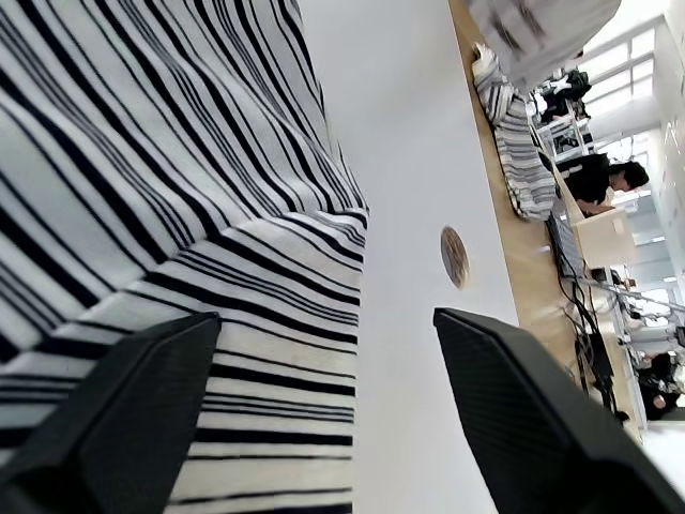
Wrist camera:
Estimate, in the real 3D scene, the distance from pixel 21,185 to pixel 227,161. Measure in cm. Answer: 6.0 cm.
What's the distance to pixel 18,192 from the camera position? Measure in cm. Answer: 7.4 cm.
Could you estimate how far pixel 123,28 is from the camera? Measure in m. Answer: 0.100 m.
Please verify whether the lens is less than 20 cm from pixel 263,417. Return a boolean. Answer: True
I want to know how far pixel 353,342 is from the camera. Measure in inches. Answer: 5.7 in.
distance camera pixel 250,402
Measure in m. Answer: 0.105 m.
